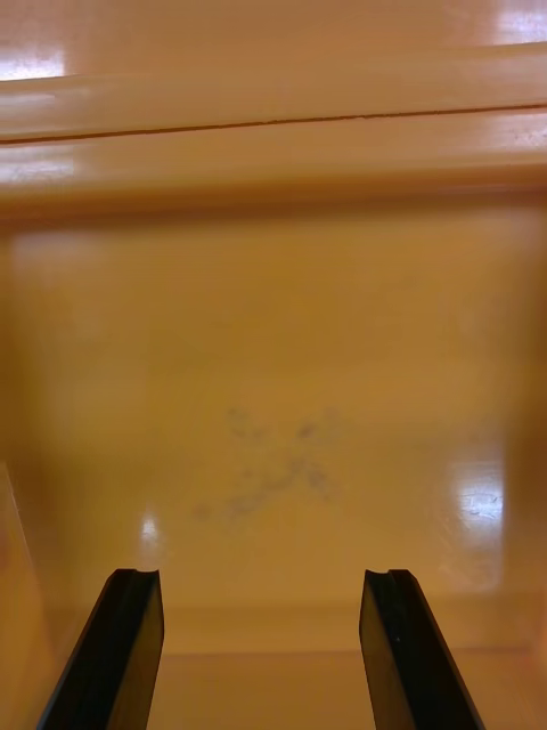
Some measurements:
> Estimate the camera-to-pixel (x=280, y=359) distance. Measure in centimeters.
21.7
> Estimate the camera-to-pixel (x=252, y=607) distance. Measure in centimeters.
26.7
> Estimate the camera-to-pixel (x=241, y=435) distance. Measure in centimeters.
23.0
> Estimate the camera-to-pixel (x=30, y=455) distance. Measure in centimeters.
23.7
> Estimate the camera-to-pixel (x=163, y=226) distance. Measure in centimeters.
19.9
